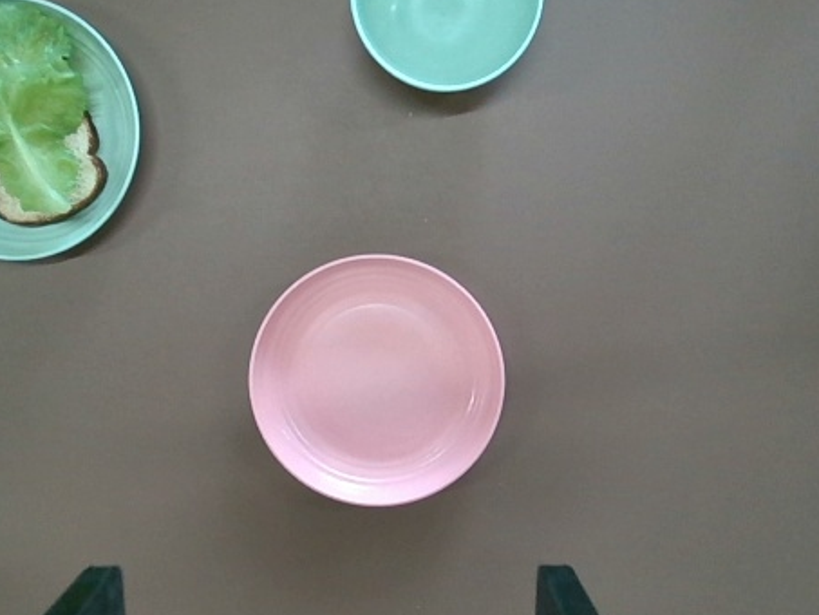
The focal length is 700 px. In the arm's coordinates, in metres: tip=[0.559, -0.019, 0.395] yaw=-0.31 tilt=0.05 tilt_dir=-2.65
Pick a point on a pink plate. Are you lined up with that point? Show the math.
Pink plate: pixel (376, 362)
Spot straight below the gripper: (380, 333)
Error right in the picture ≈ -0.003 m
Error up in the picture ≈ -0.023 m
Picture right, in the arm's axes = (cos(yaw), sin(yaw)) = (cos(-0.31), sin(-0.31)) = (0.952, -0.305)
Picture up, in the arm's axes = (-sin(yaw), cos(yaw)) = (0.305, 0.952)
Move = error right × picture right + error up × picture up = -0.003 × (0.952, -0.305) + (-0.023) × (0.305, 0.952) = (-0.010, -0.021) m
Target = tip + move = (0.559, -0.019) + (-0.010, -0.021) = (0.549, -0.040) m
Length of the move = √((-0.010)² + (-0.021)²) = 0.023 m
Lined up (within 0.02 m)? 0.023 ≥ 0.02, so no
